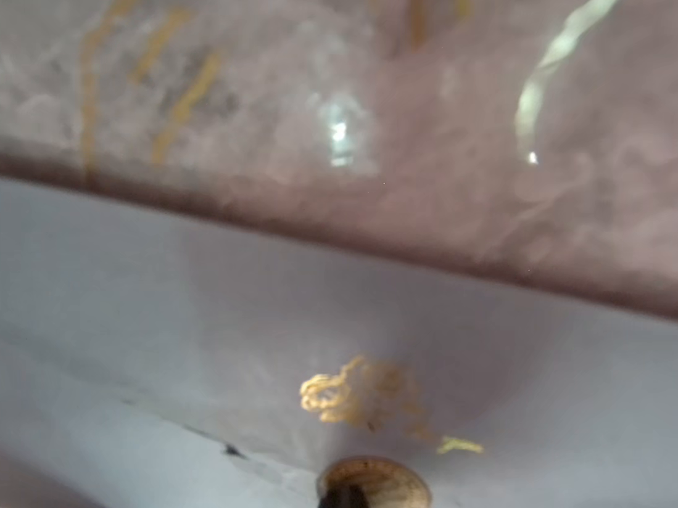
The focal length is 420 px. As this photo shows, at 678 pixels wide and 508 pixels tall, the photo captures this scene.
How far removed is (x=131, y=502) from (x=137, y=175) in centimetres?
9.2

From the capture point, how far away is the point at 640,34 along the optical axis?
4.6 cm

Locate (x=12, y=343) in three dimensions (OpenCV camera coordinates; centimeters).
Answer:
(-6.8, 1.7, 8.5)

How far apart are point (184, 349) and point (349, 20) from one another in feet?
0.19

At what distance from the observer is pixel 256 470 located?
0.303 ft

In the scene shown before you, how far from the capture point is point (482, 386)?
0.229 feet

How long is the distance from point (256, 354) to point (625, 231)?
0.196 ft

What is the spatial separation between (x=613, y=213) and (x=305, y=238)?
42 millimetres

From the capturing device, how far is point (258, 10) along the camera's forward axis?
51 mm

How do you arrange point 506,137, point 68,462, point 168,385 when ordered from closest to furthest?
point 506,137, point 168,385, point 68,462

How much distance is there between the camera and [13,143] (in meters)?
0.06

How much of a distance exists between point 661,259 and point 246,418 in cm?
7.5

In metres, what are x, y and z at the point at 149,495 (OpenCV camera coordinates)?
(-0.050, 0.060, 0.106)

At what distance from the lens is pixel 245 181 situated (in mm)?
61

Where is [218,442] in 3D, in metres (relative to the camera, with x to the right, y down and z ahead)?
(-0.027, 0.039, 0.090)

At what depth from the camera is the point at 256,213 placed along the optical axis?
0.06 meters

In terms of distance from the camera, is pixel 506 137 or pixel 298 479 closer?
pixel 506 137

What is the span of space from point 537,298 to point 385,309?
22 mm

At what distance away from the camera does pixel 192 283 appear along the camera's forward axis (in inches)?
2.71

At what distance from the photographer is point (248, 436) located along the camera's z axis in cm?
8.7

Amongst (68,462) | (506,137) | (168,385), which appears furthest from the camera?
(68,462)

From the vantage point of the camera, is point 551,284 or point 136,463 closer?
point 551,284

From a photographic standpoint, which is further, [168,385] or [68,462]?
[68,462]
